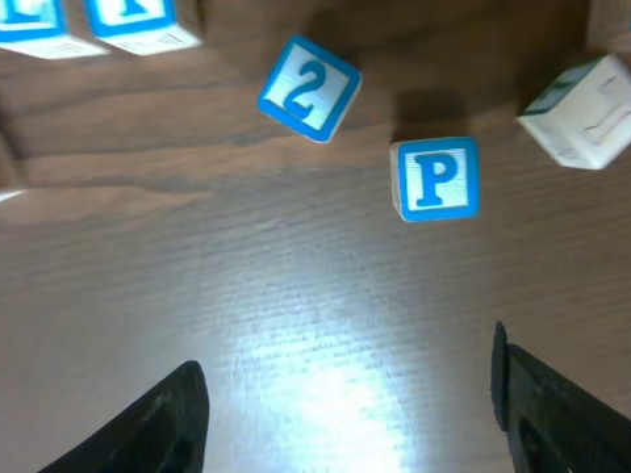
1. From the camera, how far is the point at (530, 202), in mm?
approximately 187 millimeters
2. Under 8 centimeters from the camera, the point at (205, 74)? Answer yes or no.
no
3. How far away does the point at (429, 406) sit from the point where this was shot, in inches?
approximately 8.4 inches
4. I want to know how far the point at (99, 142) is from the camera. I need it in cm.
approximately 19.5 centimeters
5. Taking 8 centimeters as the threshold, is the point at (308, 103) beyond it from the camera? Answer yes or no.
yes
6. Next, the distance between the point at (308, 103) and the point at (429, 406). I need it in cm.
approximately 15.9 centimeters
